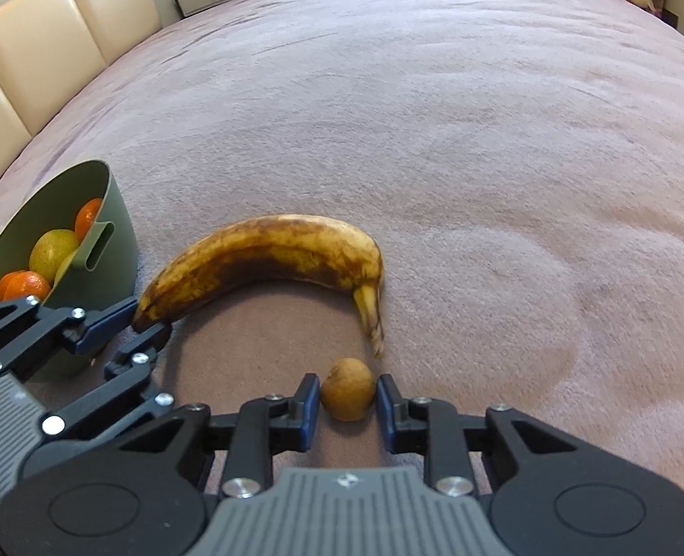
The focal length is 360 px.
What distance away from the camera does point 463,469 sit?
61mm

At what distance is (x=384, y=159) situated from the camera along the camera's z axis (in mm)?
262

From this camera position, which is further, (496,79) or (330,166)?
(496,79)

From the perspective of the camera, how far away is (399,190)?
239 millimetres

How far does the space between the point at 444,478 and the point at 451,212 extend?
185 mm

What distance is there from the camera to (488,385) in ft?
0.51

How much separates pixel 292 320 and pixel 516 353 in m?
0.12

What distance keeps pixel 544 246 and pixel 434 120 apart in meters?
0.15

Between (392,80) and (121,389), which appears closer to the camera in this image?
(121,389)

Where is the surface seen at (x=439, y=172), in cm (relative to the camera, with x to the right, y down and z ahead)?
(6.8, -7.4, 24.0)

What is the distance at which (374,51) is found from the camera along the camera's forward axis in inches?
16.15

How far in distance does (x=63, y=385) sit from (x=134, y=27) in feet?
5.43

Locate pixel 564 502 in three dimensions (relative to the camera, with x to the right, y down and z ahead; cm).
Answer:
(3.9, 3.8, 4.5)

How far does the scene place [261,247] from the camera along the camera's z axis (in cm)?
19.9

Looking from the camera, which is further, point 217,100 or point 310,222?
point 217,100

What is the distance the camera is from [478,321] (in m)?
0.17

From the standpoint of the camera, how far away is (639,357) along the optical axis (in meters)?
0.14

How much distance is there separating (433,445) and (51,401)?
290mm

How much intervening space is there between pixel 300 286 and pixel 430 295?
0.07 metres

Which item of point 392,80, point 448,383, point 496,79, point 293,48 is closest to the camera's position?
point 448,383

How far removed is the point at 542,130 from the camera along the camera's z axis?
24.9 cm

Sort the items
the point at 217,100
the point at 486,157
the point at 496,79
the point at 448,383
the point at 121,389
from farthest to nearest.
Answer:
the point at 217,100 > the point at 496,79 > the point at 486,157 > the point at 448,383 > the point at 121,389

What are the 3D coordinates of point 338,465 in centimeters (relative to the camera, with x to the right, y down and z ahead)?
(-0.2, 8.4, 14.9)
